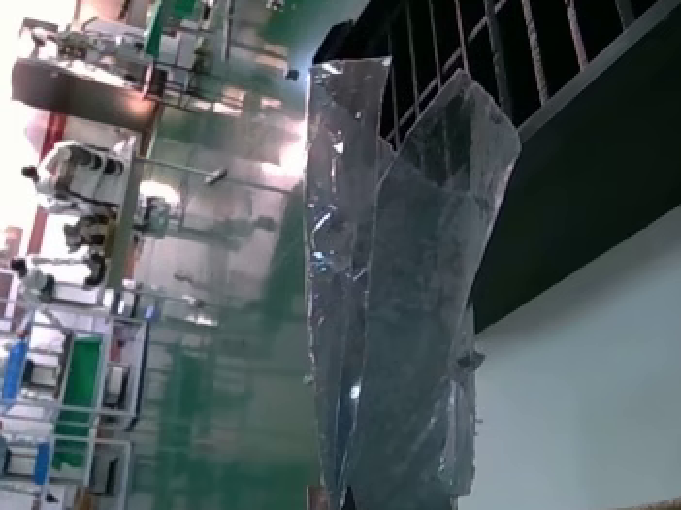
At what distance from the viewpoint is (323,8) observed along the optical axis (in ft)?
13.708

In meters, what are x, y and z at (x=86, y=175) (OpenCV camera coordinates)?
(-1.641, -0.514, 4.825)

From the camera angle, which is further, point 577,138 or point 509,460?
point 509,460

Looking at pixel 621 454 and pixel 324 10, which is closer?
pixel 621 454

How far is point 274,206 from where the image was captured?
432.2 cm

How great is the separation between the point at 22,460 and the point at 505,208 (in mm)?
6766

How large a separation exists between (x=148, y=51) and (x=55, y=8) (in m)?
3.661

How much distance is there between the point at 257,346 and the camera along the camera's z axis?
4.170m

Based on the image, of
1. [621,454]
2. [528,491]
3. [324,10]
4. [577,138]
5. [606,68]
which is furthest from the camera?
[324,10]

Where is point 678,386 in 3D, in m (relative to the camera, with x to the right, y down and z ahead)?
(0.227, 0.089, 0.525)

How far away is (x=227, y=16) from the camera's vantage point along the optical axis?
236.75 inches

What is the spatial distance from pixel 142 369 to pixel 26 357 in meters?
1.072

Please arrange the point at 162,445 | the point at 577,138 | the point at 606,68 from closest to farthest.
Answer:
the point at 606,68, the point at 577,138, the point at 162,445

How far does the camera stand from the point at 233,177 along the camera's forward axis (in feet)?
17.256

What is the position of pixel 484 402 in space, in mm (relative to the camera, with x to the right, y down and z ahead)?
(133, 137, 721)

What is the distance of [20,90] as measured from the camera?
25.873 feet

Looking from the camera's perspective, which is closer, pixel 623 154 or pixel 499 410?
pixel 623 154

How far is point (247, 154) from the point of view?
5.053m

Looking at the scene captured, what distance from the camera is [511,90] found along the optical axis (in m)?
0.558

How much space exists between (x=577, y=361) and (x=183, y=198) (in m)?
6.312

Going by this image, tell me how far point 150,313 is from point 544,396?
668.6 cm

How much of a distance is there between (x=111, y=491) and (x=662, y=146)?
6.848m

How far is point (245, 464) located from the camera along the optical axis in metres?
3.970
